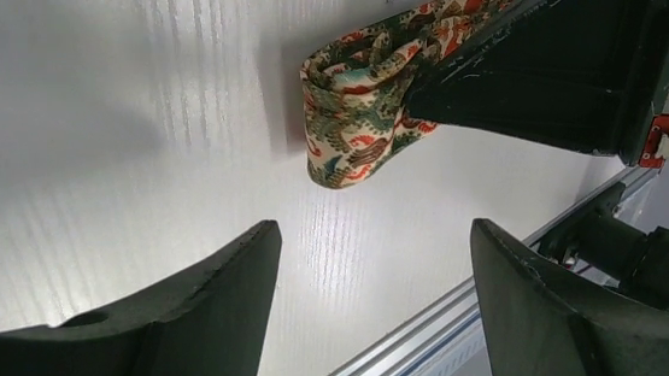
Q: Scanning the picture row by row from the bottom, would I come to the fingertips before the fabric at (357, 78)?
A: Yes.
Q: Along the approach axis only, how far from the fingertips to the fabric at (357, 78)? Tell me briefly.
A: 0.052m in the pointing direction.
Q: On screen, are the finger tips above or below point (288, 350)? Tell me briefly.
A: In the camera image, the finger tips are above point (288, 350).
